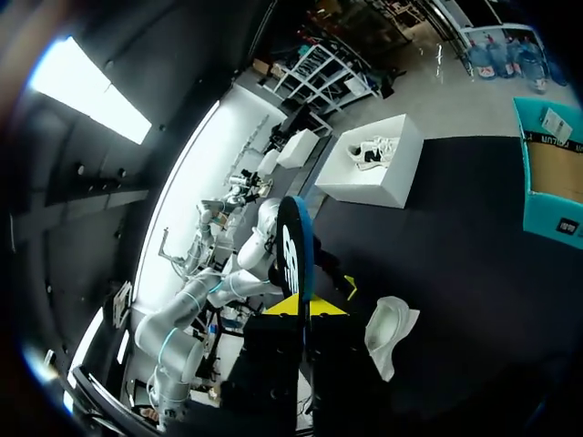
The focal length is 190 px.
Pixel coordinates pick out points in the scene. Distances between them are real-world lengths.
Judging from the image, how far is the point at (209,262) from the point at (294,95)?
4583 millimetres
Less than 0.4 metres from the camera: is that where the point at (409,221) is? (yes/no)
no
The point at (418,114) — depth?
1705 millimetres
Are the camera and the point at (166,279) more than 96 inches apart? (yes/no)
yes
